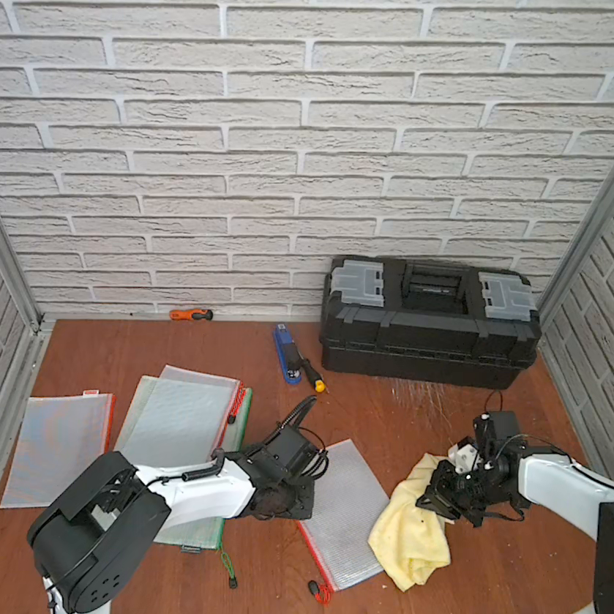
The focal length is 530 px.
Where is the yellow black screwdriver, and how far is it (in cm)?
(318, 383), 109.3 cm
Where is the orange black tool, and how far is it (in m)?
(174, 315), 1.237 m
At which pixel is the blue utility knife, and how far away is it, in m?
(289, 353), 1.158 m
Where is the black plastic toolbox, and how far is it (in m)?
(384, 316), 1.003 m
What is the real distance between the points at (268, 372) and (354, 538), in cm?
39.7
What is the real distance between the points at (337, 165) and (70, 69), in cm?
47.8
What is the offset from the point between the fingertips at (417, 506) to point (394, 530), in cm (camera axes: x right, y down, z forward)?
-4.3, 3.9, -1.5
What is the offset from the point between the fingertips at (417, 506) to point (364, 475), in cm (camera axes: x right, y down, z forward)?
-7.9, -4.1, 6.7
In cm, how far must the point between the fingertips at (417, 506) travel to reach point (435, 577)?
11.7
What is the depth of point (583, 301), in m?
1.111
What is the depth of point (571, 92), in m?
0.877
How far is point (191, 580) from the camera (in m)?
0.861
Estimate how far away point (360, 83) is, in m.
0.868
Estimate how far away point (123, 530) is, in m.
0.488
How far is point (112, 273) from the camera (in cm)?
117.9
